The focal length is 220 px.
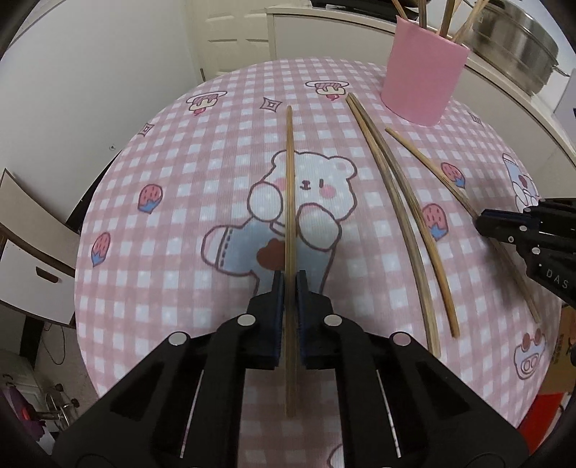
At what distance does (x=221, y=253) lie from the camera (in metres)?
0.137

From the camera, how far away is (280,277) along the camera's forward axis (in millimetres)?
113

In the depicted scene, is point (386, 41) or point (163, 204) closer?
point (163, 204)

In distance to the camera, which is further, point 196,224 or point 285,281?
point 196,224

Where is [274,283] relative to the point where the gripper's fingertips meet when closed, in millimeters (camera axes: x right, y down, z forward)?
(-7, -5, -24)

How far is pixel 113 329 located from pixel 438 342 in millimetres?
223

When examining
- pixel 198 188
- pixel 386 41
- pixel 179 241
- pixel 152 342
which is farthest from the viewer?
pixel 386 41

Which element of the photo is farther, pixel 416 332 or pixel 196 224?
pixel 196 224

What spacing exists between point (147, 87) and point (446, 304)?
1630 mm

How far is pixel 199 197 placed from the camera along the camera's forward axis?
0.159 m

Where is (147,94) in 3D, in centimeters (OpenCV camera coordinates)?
(-91.9, -82.2, 104.6)

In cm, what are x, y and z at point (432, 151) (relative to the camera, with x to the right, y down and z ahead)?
(14.1, -7.1, 18.0)

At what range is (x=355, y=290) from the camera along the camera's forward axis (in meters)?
0.124

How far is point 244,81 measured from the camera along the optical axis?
0.246 metres

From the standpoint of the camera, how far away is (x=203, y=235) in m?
0.144

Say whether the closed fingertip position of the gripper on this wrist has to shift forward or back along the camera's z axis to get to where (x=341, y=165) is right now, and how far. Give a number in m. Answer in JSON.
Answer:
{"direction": "forward", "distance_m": 0.039}

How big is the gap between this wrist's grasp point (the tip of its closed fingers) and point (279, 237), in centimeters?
2.9

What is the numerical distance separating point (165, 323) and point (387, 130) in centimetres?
24.4

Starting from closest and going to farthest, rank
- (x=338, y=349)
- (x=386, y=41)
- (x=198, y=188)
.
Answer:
(x=338, y=349) → (x=198, y=188) → (x=386, y=41)

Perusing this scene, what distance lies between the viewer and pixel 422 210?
0.489 feet

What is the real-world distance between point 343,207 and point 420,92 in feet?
0.503

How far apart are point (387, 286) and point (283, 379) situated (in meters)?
0.083

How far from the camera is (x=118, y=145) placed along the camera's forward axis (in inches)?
41.38

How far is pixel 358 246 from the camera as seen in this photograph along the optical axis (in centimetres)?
13.8

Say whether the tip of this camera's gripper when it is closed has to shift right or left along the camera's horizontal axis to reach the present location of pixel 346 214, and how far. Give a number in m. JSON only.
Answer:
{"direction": "right", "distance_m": 0.039}

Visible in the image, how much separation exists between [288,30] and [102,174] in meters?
1.358

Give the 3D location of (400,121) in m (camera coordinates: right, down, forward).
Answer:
(0.117, -0.107, 0.200)
